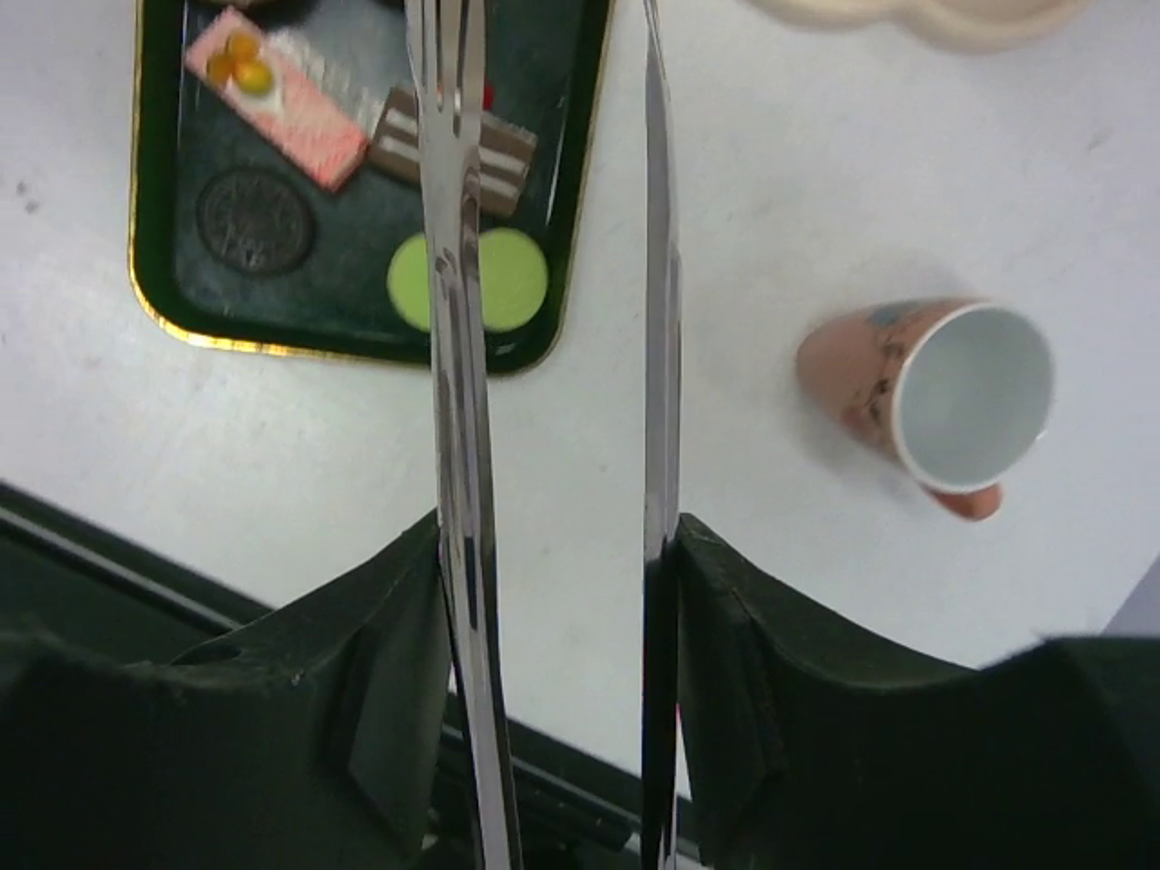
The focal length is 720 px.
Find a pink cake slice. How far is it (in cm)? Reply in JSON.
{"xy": [287, 109], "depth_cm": 27.2}
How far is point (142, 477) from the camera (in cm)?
32.8
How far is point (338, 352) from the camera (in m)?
0.319
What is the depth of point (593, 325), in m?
0.357
